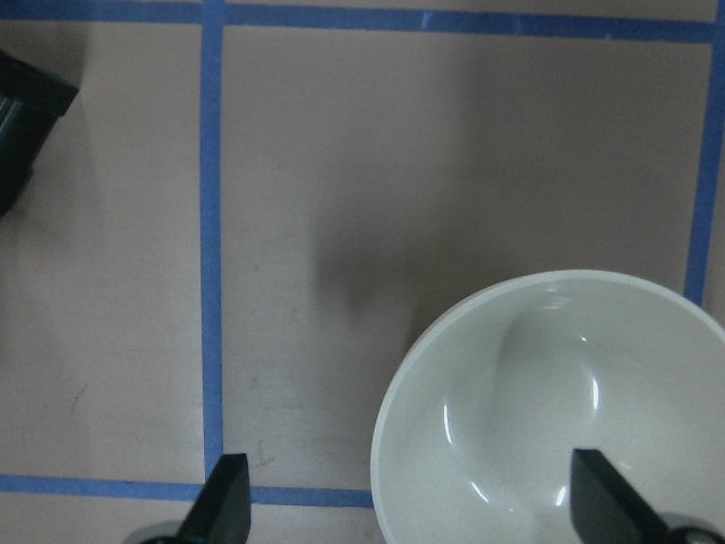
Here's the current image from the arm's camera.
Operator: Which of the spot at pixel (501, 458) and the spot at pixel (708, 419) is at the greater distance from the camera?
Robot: Of the spot at pixel (501, 458) and the spot at pixel (708, 419), the more distant from the viewpoint is the spot at pixel (501, 458).
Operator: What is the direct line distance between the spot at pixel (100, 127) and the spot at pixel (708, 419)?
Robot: The real-world distance between the spot at pixel (100, 127) and the spot at pixel (708, 419) is approximately 29.7 centimetres.
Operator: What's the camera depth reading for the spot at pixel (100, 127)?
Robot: The spot at pixel (100, 127) is at a depth of 24.6 centimetres.
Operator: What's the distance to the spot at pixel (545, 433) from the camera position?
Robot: The scene depth at the spot at pixel (545, 433) is 26.7 centimetres.
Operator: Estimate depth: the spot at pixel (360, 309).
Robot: The spot at pixel (360, 309) lies at roughly 25.7 centimetres from the camera.
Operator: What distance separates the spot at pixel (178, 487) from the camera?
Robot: The spot at pixel (178, 487) is at a depth of 27.3 centimetres.
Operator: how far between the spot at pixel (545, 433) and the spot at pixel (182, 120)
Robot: Going straight from the spot at pixel (545, 433) to the spot at pixel (182, 120) covers 23.4 centimetres.
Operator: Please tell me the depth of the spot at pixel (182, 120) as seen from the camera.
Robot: The range from the camera to the spot at pixel (182, 120) is 24.5 centimetres.
